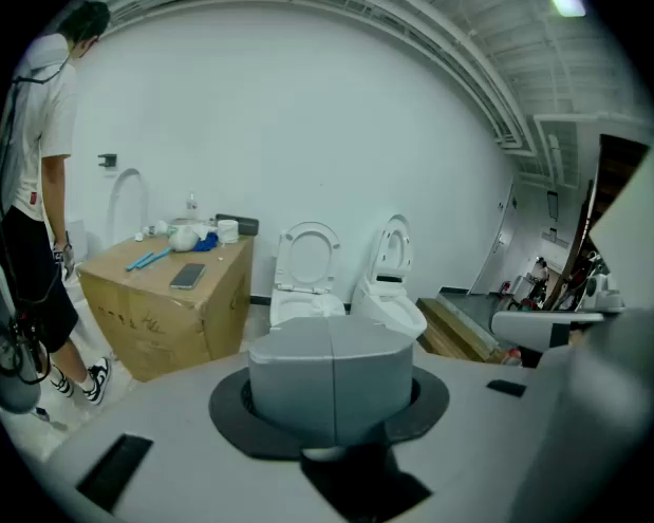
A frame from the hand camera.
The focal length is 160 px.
> The spot at (353, 296) and the spot at (359, 164): distance, in mm? Return JSON.
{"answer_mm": 1066}
> Compare the depth of the spot at (353, 296) and the spot at (229, 330). Which is farther? Return JSON.
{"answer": "spot at (353, 296)"}
> Is the spot at (390, 275) or the spot at (393, 317) the nearer one? Return JSON.
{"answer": "spot at (393, 317)"}
> farther from camera: the spot at (359, 164) than the spot at (189, 223)? Return JSON.
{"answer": true}
> Please tell me the depth of the spot at (426, 141) as seen from the camera. [mm] Return JSON.
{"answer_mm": 1025}
> Give the 3D distance separating the spot at (189, 223) and the spot at (229, 330). [mm] Return JSON.
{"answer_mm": 659}
> Quick check: how far is the spot at (390, 275) from the spot at (393, 317), in mm? Return JSON.
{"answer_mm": 380}
